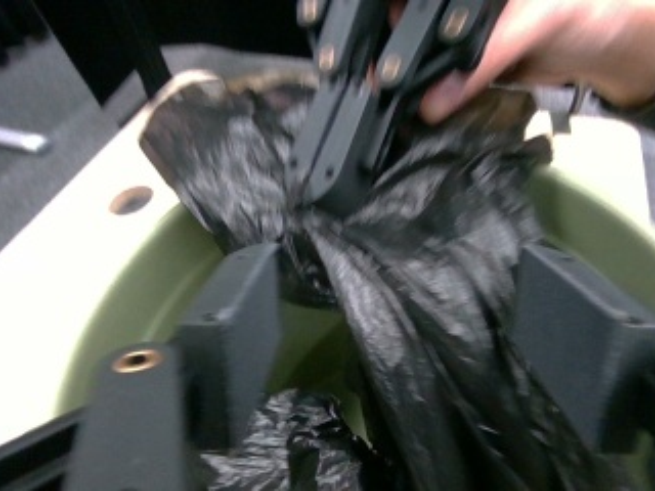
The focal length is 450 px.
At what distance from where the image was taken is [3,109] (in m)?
1.95

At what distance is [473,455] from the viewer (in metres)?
0.12

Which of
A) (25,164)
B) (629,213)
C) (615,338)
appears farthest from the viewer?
(25,164)

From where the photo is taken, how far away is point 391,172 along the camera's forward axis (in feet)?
0.50

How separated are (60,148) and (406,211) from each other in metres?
1.91

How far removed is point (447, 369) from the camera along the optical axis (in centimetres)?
12.5

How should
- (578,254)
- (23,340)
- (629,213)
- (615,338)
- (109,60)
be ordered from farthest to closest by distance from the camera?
1. (109,60)
2. (23,340)
3. (578,254)
4. (629,213)
5. (615,338)

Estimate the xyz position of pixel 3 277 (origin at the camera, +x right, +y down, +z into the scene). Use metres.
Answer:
(-0.308, 0.030, 0.444)

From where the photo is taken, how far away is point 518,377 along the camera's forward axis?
113 mm

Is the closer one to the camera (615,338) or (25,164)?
(615,338)

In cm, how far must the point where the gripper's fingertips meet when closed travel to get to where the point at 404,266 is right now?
3.1

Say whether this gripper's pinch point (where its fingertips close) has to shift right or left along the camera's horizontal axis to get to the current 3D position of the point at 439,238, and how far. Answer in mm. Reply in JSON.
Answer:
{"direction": "right", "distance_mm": 21}

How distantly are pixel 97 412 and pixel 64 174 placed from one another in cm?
181.4

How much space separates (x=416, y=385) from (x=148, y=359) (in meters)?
0.08

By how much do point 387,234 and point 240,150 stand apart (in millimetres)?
60

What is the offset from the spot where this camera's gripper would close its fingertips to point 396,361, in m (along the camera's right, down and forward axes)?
(0.003, 0.026, 0.016)

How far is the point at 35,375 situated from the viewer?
37.3 centimetres

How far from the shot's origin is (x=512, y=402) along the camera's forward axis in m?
0.11

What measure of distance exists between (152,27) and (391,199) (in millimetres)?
1733

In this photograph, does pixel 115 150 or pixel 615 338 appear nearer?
pixel 615 338

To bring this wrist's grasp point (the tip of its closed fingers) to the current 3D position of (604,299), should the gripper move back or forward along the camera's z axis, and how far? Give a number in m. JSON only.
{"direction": "back", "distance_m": 0.042}

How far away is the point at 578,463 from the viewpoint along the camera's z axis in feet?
0.36

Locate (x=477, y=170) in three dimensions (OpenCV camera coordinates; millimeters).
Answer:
(55, -27, 158)

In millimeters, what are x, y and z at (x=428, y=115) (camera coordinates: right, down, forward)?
(35, -45, 152)

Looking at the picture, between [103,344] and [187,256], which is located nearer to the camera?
[103,344]

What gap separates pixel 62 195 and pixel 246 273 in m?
0.51

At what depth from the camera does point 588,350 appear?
0.07 meters
